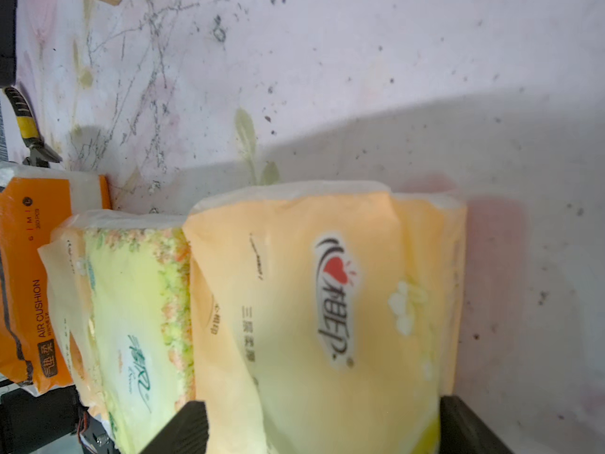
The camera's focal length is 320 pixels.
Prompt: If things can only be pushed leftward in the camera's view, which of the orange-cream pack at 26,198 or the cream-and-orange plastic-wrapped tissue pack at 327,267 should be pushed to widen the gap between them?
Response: the orange-cream pack

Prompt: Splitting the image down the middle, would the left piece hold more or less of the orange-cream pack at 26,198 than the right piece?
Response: more

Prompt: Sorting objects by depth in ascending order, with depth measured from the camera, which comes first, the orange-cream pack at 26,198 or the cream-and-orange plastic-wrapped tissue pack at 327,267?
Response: the cream-and-orange plastic-wrapped tissue pack

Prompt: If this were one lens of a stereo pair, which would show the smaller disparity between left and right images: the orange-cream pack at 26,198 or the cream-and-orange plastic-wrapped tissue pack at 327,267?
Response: the orange-cream pack

